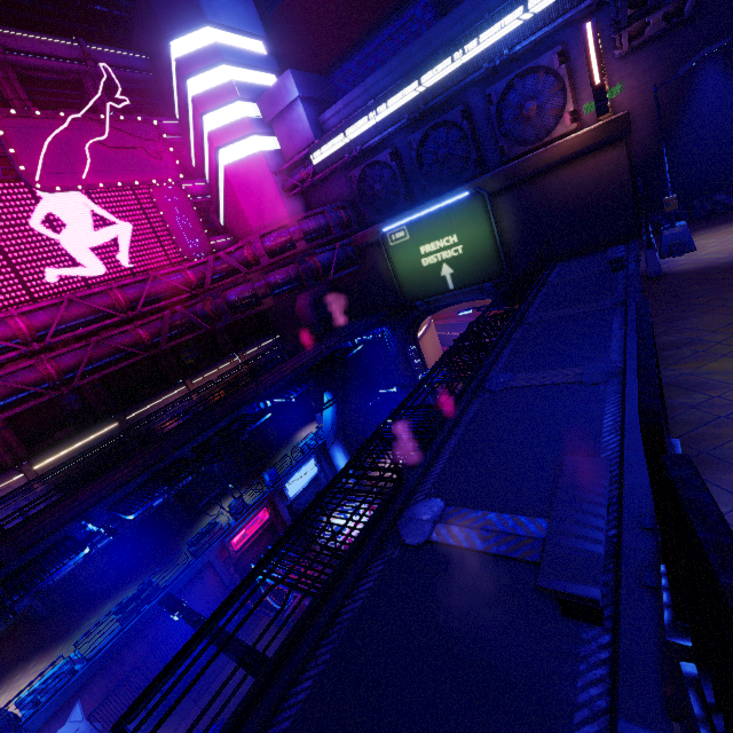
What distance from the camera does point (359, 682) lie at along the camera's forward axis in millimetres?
4250

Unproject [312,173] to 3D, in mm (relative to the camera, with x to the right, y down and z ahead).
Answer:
(-4154, -14736, 27984)

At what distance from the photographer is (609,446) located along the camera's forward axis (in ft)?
20.3

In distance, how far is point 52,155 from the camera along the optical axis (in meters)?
22.1

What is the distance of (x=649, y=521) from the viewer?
14.9ft

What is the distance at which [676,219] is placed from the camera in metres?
17.7

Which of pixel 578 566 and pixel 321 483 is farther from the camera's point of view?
pixel 321 483

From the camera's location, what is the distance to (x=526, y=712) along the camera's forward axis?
3449 millimetres

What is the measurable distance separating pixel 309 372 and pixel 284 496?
12.3 metres

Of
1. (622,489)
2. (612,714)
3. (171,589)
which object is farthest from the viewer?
(171,589)

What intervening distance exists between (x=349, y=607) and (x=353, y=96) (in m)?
31.0

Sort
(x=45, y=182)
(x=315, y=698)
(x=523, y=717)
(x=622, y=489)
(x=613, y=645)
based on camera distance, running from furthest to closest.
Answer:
(x=45, y=182), (x=622, y=489), (x=315, y=698), (x=613, y=645), (x=523, y=717)

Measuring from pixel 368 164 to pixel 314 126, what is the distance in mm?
5478

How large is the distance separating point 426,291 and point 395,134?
11.2 metres

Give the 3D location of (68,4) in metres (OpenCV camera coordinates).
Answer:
(-25.10, -30.49, 30.83)

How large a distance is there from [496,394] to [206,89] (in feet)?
106

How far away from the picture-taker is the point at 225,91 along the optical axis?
91.4ft

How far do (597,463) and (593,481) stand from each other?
38 cm

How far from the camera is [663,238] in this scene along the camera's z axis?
45.3 feet

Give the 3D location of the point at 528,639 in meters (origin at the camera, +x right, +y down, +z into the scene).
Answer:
(1.77, 2.98, 4.00)

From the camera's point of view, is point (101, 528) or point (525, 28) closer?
point (101, 528)

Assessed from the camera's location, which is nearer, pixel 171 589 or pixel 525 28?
pixel 525 28

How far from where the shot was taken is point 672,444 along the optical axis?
14.0 feet
